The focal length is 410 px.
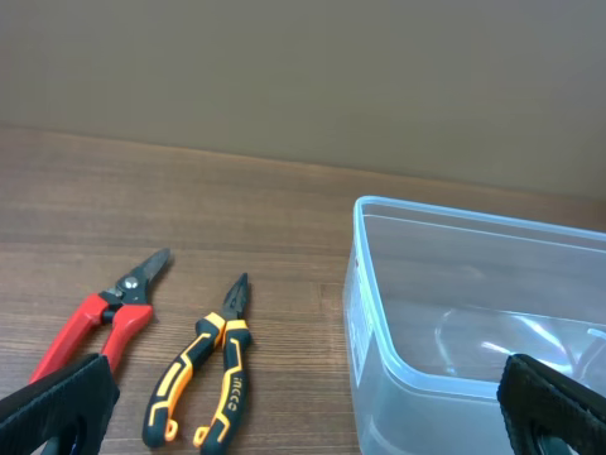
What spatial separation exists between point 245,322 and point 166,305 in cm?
7.4

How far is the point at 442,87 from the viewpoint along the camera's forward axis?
57.9 centimetres

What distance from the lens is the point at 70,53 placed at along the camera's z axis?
52.2 centimetres

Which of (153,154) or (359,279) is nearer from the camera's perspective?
(359,279)

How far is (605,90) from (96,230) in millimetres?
713

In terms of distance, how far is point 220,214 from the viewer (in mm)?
466

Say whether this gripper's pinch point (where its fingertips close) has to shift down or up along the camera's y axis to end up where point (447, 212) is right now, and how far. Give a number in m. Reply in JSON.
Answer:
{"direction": "up", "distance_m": 0.046}

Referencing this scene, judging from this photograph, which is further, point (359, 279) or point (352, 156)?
point (352, 156)

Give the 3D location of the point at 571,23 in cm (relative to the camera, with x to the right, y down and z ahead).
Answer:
(36.1, -27.5, 54.0)

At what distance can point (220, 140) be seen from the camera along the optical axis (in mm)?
602

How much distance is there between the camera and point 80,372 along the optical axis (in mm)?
83

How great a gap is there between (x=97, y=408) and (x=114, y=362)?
211 mm

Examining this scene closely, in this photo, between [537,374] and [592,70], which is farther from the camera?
[592,70]

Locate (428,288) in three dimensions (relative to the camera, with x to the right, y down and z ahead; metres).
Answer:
(0.118, 0.057, 0.382)

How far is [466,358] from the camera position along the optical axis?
1.127ft

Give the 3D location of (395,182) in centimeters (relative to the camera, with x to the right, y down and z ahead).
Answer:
(14.2, -6.9, 62.5)

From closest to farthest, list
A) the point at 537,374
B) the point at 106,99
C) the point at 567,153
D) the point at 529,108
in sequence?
the point at 537,374, the point at 106,99, the point at 529,108, the point at 567,153

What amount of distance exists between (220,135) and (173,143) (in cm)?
6.9

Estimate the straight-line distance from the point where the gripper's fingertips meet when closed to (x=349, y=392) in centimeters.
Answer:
22.1

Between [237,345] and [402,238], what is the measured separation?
0.163 meters

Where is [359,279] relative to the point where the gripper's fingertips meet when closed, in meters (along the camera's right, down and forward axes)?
(0.038, 0.002, 0.190)

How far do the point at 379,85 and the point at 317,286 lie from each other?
326 millimetres

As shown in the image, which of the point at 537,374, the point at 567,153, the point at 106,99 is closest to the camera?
the point at 537,374

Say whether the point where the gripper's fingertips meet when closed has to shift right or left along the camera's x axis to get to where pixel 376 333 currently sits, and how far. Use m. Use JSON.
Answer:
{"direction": "right", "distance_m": 0.039}

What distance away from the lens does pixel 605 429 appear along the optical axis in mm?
62

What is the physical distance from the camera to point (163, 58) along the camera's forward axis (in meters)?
0.533

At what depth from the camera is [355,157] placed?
0.633 metres
